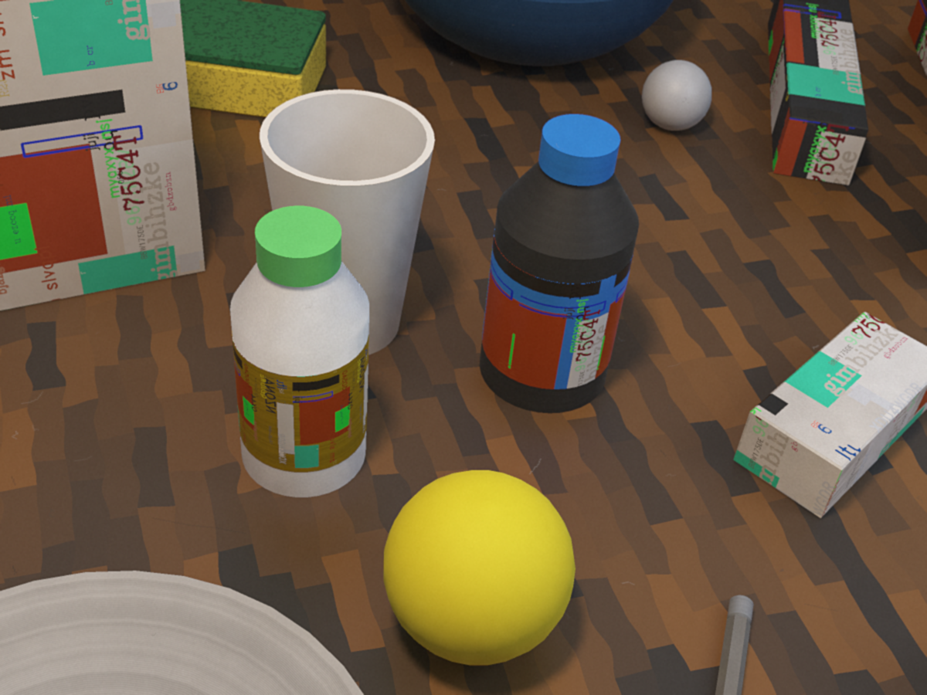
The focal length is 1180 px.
### the camera and the sponge at (250, 54) more than 30 centimeters apart?
a. No
b. Yes
b

### depth from camera for the ball at (677, 95)
a. 107.9 centimeters
b. 66.6 centimeters
b

### Depth reading at the spot at (421, 127)?
a. 142.4 centimeters
b. 49.3 centimeters
c. 241.9 centimeters
d. 83.8 centimeters
b

